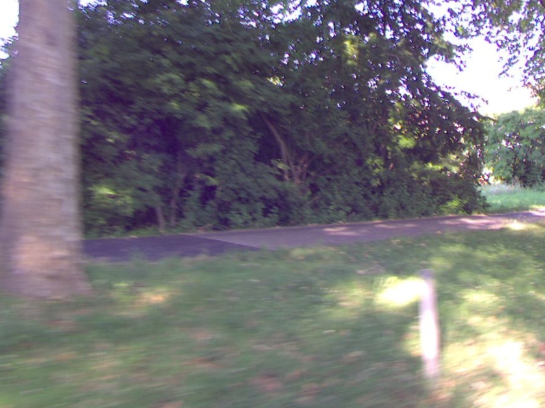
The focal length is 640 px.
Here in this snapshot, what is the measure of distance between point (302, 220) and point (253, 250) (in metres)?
5.88

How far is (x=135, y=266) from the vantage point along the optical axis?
7.53 m

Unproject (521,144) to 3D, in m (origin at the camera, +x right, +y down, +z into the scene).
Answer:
(19.45, -4.54, 51.89)

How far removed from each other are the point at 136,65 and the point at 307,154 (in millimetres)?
7600

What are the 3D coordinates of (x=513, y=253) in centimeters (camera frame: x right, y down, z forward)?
(374, 75, 1044)

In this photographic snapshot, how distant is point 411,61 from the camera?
22.1 meters

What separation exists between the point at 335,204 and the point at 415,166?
278 inches

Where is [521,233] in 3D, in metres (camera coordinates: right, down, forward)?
(5.00, 0.55, 13.49)

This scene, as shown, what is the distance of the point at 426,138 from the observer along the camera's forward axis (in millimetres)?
23284

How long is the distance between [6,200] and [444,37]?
65.6 ft

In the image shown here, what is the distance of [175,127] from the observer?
14.8 metres

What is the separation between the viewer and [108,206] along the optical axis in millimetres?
12367

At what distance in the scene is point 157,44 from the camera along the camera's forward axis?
43.3 ft

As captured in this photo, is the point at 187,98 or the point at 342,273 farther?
the point at 187,98

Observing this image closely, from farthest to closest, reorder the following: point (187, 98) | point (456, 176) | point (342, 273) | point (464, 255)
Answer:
1. point (456, 176)
2. point (187, 98)
3. point (464, 255)
4. point (342, 273)

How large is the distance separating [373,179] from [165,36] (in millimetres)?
8549

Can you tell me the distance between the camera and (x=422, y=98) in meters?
24.0

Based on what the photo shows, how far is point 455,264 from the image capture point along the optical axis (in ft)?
29.0

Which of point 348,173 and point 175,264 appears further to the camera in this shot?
point 348,173

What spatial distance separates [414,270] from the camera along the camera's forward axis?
8404 millimetres

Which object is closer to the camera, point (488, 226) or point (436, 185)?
point (488, 226)

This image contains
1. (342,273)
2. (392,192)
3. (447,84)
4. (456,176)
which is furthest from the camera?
(447,84)

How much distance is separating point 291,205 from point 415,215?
3.61m
